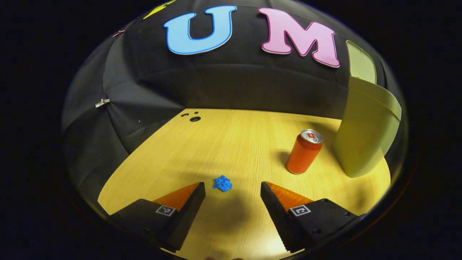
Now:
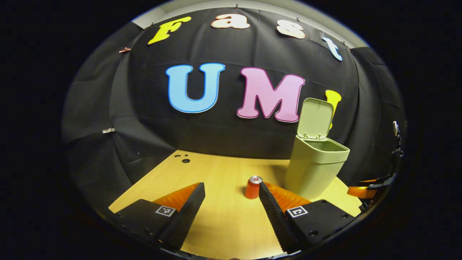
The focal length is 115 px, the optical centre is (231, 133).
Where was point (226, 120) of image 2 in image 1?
[248, 58]
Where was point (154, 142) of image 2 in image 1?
[156, 104]
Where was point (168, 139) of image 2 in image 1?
[173, 97]
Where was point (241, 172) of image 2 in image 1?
[274, 130]
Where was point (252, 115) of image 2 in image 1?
[283, 50]
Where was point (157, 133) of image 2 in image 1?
[159, 92]
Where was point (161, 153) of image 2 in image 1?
[166, 116]
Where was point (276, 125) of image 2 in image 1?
[316, 68]
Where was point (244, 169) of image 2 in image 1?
[278, 126]
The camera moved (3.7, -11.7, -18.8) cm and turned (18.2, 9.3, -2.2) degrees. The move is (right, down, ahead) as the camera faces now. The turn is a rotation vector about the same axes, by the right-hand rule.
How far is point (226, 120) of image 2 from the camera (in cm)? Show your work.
Match in image 1: (248, 58)
Lens distortion: too large to triangulate
Estimated depth ≈ 64.2 cm
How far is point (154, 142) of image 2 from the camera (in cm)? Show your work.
Match in image 1: (156, 104)
Lens distortion: too large to triangulate
Estimated depth ≈ 69.7 cm
